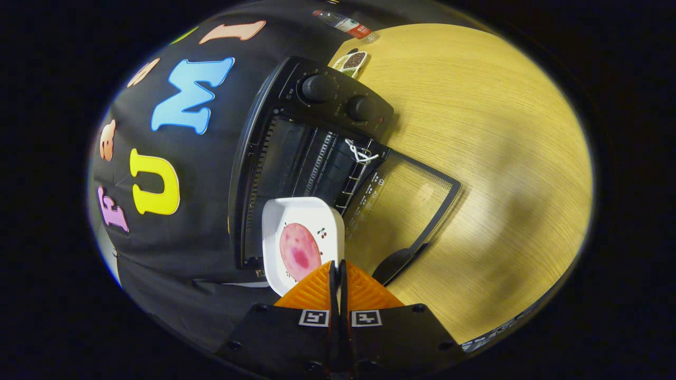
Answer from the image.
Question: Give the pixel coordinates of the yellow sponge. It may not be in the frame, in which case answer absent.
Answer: absent

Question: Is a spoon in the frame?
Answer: no

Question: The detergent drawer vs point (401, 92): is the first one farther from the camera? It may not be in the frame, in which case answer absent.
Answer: absent

